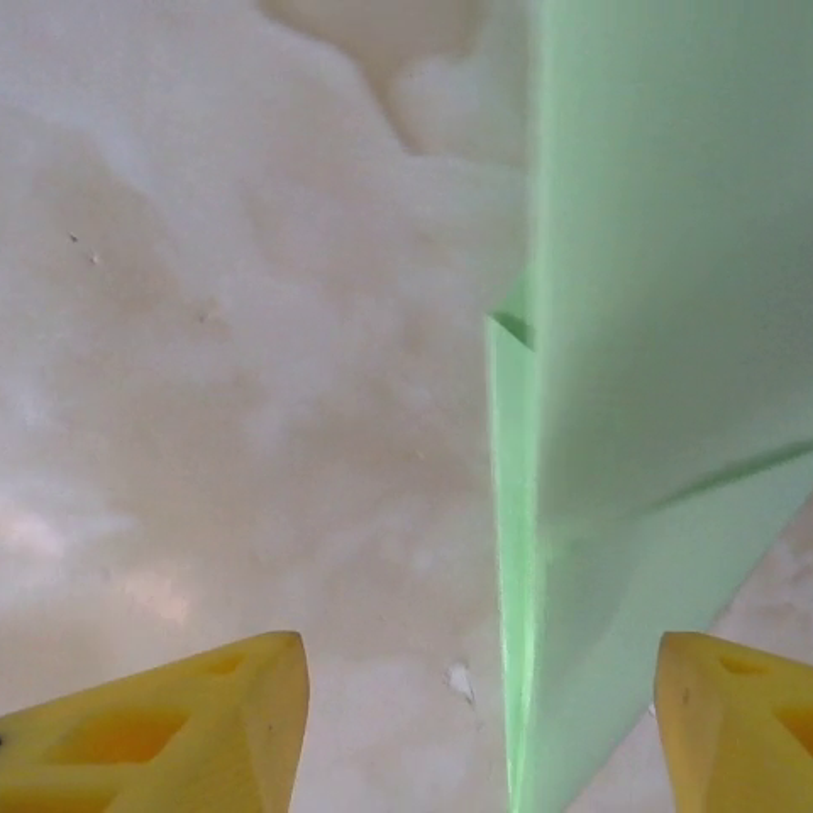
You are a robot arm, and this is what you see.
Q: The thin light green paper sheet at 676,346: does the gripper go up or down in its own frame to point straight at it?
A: Up.
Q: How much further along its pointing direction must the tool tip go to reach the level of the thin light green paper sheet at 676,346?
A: About 60 millimetres.
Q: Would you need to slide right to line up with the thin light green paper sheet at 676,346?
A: Yep.
